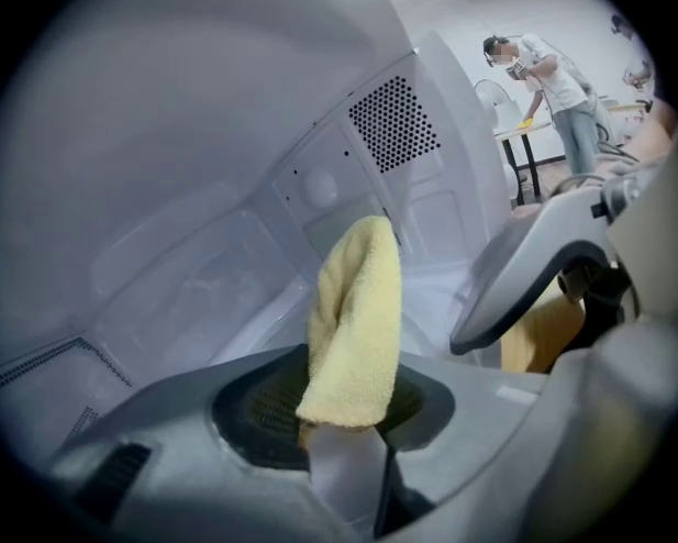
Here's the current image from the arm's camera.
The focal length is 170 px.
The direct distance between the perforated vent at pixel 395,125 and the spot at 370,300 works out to 12.1 cm.
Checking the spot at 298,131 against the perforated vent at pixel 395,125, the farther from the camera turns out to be the spot at 298,131.
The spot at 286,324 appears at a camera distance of 21.7 cm.
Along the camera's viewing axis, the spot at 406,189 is 11.8 cm out.
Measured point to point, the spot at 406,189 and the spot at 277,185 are 14.3 cm apart.
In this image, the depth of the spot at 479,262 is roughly 12.2 cm.
